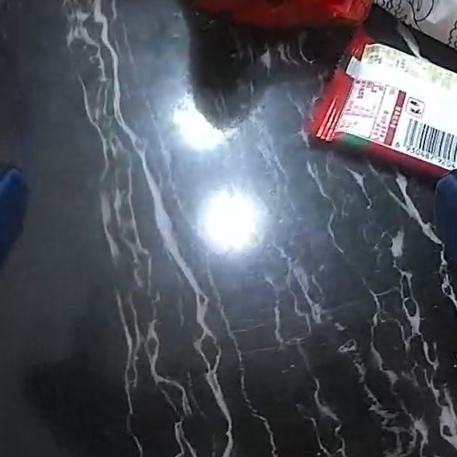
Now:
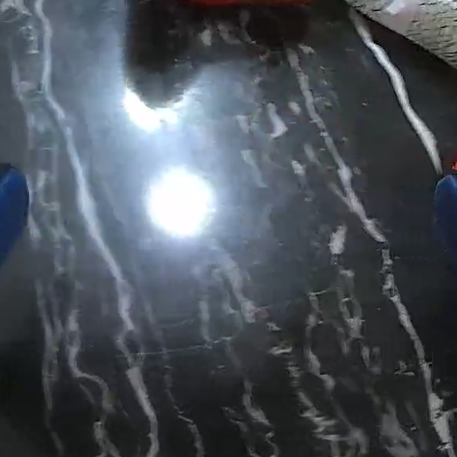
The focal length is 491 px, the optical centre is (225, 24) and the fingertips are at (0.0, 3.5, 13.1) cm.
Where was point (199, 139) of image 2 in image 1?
[265, 155]
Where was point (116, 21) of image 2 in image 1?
[179, 47]
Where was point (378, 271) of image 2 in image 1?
[436, 271]
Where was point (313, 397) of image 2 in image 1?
[378, 392]
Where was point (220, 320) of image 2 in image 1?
[291, 322]
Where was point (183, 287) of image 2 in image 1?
[256, 294]
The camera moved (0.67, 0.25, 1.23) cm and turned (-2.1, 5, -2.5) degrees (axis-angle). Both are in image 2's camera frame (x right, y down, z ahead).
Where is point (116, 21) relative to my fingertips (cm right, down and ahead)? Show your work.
Match in image 1: (179, 47)
Lens distortion: too large to triangulate
Depth by eye: about 20.3 cm
Right of the camera = (x - centre x) * depth / focal length = (116 - 225) * 20.3 / 491 = -4.5 cm
Down from the camera = (y - centre y) * depth / focal length = (21 - 24) * 20.3 / 491 = -0.1 cm
Offset = (right, down, depth) - fingertips = (-4.5, -0.1, 20.3) - (0.0, 3.5, 13.1) = (-4.5, -3.6, 7.2) cm
Would closing now pinch that exact spot? no
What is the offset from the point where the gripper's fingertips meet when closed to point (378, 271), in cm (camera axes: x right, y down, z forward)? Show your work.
Match in image 1: (436, 271)
Lens distortion: too large to triangulate
Depth by eye: about 15.0 cm
Right of the camera: about 5.3 cm
Down from the camera: about 8.6 cm
Offset = (right, down, depth) - fingertips = (5.3, 8.6, 15.0) - (0.0, 3.5, 13.1) = (5.3, 5.1, 1.9) cm
Would closing now pinch that exact spot? no
